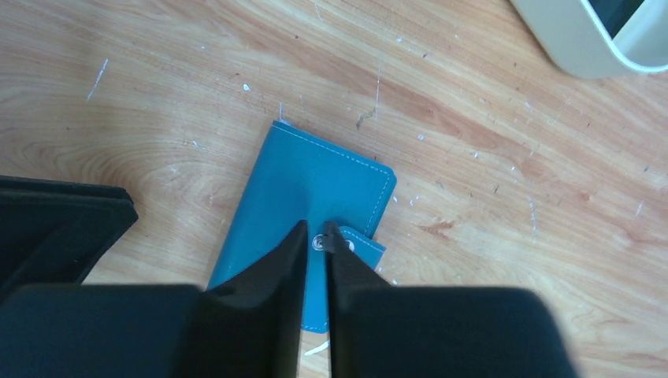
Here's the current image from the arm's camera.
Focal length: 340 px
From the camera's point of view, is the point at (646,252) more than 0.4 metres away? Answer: No
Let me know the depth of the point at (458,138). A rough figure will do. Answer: 0.21 metres
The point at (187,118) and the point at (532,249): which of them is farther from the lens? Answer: The point at (532,249)
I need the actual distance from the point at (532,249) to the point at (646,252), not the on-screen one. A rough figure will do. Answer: 0.10 metres
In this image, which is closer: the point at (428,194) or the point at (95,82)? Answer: The point at (95,82)
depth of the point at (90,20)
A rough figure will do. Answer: 0.16 metres
